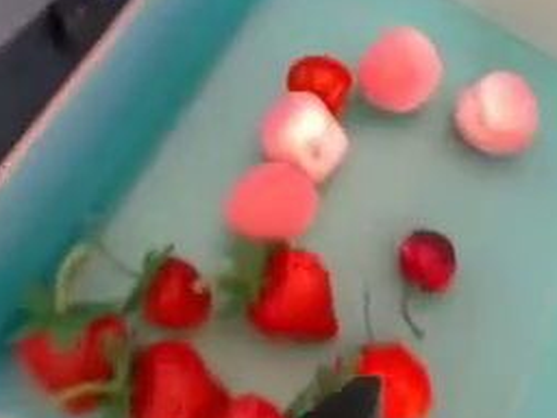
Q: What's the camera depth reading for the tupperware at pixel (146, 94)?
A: 26.4 centimetres.
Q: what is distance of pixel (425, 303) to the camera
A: 27.3 centimetres.
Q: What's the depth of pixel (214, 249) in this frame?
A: 27.3 centimetres.
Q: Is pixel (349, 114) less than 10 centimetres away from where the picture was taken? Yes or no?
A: No.
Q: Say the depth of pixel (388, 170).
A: 29.2 centimetres.
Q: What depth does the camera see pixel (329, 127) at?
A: 26.9 centimetres.
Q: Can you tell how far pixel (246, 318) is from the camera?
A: 26.2 centimetres.
